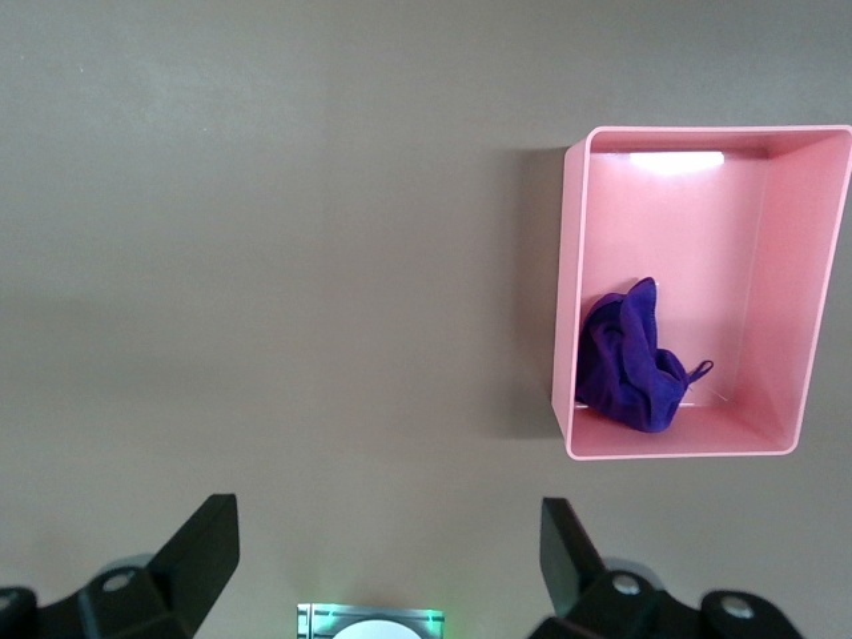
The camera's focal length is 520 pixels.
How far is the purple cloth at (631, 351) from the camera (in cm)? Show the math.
Actual size ≈ 12.5 cm
Opposite edges: (586, 318), (684, 390)
Apparent size = √((684 − 586)² + (390 − 318)²) = 122 px
Distance = focal length × actual size ÷ apparent size = 520 × 12.5 ÷ 122 = 53.3 cm
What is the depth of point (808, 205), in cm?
49.6
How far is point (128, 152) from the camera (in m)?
0.533
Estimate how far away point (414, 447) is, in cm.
62.5
